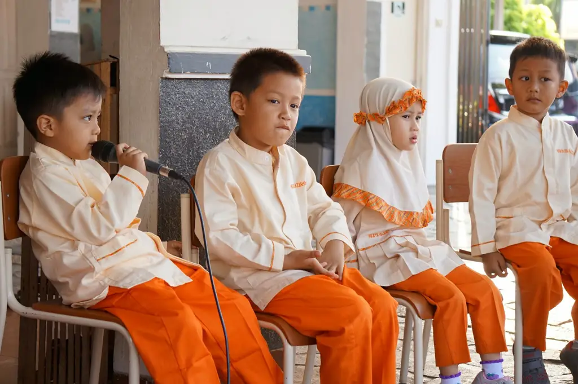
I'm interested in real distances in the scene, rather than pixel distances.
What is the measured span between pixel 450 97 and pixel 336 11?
322cm

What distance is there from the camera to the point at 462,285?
2.20 m

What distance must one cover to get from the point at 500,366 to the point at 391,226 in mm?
505

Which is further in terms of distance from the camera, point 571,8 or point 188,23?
point 571,8

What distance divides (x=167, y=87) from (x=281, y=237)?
659 millimetres

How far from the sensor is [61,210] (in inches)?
69.5

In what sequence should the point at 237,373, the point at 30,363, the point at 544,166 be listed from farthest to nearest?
the point at 544,166
the point at 30,363
the point at 237,373

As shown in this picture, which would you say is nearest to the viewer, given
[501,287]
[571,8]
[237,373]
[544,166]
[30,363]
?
[237,373]

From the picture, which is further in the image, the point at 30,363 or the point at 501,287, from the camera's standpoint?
the point at 501,287

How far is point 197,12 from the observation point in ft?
7.91

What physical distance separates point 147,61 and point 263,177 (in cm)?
59

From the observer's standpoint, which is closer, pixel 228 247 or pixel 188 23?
pixel 228 247

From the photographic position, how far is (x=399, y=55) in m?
7.23

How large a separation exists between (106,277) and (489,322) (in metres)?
1.08

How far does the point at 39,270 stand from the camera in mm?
2441

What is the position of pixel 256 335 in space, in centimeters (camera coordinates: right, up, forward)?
(-8, -34, 181)

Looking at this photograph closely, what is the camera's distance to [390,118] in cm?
233

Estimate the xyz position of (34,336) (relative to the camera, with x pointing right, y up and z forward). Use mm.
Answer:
(-708, -401, 2145)

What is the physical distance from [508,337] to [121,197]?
1866mm

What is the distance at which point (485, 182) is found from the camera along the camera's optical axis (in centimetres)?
250

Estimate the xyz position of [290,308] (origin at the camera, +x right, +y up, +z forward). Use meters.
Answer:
(0.00, -0.28, 1.87)

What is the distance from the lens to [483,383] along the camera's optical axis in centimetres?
219

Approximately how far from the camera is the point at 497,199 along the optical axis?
255cm
